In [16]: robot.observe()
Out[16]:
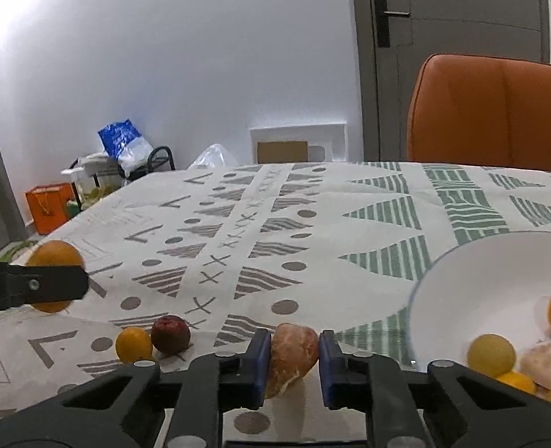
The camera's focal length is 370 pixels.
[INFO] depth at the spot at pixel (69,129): 207.4 centimetres
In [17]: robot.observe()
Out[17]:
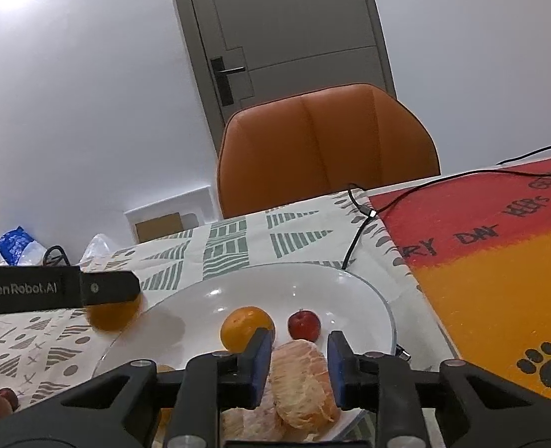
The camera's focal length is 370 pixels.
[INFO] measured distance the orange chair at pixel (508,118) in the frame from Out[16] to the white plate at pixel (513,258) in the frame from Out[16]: 58.9 centimetres
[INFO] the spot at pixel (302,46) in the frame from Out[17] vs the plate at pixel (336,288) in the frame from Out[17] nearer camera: the plate at pixel (336,288) in the frame from Out[17]
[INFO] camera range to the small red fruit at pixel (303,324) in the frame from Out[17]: 25.0 centimetres
